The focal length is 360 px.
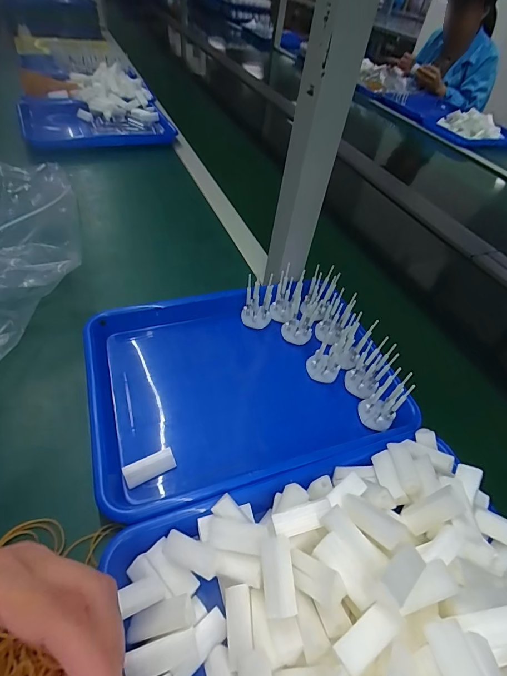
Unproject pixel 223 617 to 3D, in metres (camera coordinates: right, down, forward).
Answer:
(-0.022, 0.201, 0.259)

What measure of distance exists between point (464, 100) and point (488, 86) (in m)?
0.11

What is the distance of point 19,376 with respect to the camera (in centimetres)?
39.1

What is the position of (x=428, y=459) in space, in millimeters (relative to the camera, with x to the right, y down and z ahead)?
(158, 110, 325)

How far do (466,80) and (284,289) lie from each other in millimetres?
1971

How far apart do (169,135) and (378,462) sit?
0.88 m

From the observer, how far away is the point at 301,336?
1.522 feet

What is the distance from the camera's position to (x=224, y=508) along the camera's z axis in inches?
11.29

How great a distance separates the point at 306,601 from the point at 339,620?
0.078 feet

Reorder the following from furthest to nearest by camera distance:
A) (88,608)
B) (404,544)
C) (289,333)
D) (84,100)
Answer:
1. (84,100)
2. (289,333)
3. (404,544)
4. (88,608)

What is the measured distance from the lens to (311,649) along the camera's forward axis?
8.73 inches

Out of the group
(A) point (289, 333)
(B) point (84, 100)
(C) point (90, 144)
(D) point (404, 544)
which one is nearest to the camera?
(D) point (404, 544)

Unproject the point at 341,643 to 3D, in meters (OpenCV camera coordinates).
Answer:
(0.052, 0.181, 0.213)

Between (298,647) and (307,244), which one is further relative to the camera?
(307,244)

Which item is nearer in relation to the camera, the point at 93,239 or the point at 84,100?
the point at 93,239

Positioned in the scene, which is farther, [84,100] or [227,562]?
[84,100]

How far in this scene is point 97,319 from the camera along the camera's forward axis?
1.403 feet

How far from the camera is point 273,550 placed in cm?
25.1

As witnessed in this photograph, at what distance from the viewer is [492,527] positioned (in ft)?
0.97

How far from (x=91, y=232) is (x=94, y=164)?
0.26 m

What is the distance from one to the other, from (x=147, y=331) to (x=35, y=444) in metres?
0.17

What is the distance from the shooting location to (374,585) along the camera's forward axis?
222 millimetres

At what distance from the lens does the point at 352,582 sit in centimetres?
23.7
